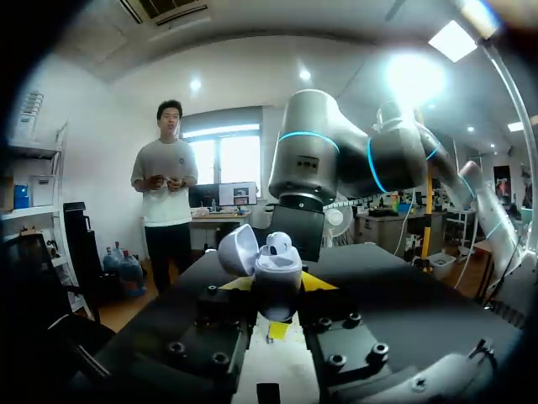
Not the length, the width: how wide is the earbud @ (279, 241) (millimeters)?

14

